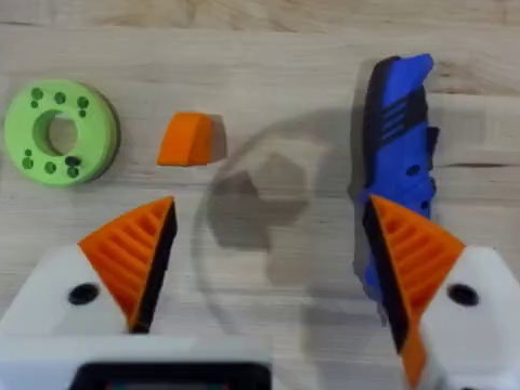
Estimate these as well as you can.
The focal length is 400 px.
How wide is the lime-green disc from the gripper's point of view? No need to be exact.
91 millimetres
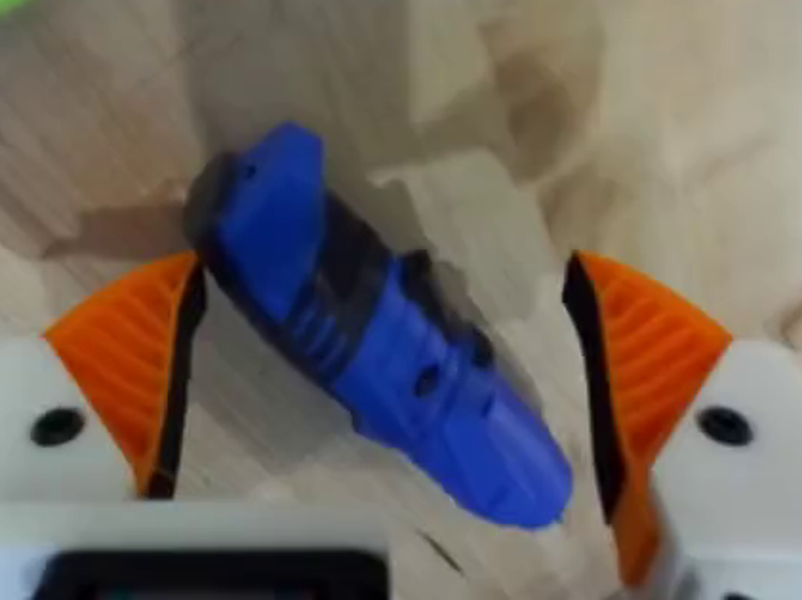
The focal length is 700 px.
How wide is the chunky blue electric screwdriver from the gripper's point of view? No need to be exact.
46 millimetres
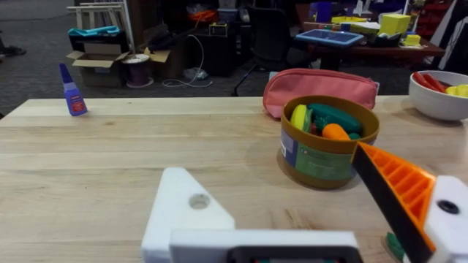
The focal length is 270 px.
How wide is the bucket at (316, 159) from the gripper's point of view? No need to be exact.
126 millimetres
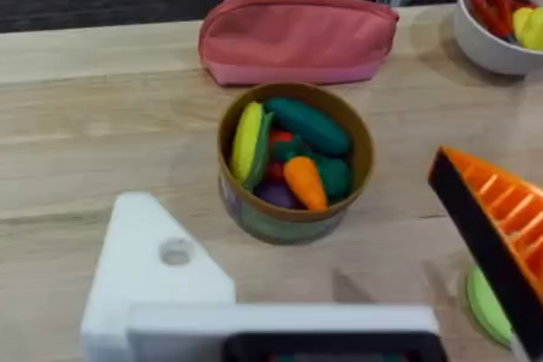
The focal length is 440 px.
How wide is the vegetable at (301, 174) from the gripper's point of view? No need to be exact.
27 millimetres
